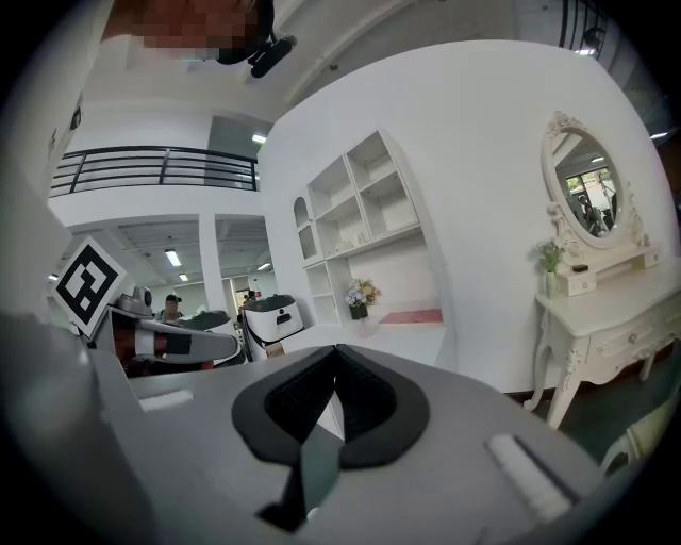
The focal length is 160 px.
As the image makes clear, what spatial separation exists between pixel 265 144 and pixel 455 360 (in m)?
3.507

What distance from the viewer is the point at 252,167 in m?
2.408

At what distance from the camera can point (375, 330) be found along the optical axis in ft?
2.878

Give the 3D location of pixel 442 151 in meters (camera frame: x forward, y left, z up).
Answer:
(0.720, -0.602, 0.687)

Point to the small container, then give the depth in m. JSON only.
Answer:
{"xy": [363, 325], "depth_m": 0.836}

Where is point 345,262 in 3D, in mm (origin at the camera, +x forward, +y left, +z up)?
(1290, -49, 55)

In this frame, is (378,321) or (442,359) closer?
(442,359)

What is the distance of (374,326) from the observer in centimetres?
94.8

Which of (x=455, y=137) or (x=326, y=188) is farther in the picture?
(x=326, y=188)

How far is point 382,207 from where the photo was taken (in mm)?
1032

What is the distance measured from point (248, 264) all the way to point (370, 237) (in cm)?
573.0

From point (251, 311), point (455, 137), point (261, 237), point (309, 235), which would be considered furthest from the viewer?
point (261, 237)

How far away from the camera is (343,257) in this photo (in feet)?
4.001

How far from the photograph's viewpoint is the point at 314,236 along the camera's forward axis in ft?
3.812

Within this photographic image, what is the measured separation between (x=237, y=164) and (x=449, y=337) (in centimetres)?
355.4

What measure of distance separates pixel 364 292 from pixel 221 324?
45.98 inches

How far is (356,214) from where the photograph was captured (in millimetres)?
1186

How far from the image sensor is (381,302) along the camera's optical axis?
3.784 ft
